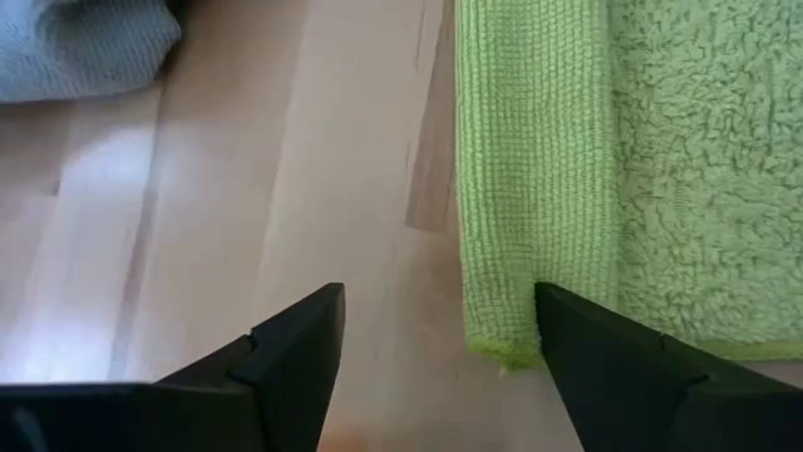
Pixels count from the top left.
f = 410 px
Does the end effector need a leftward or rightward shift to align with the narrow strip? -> right
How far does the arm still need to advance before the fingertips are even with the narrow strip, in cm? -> about 0.6 cm
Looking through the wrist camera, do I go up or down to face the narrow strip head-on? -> up
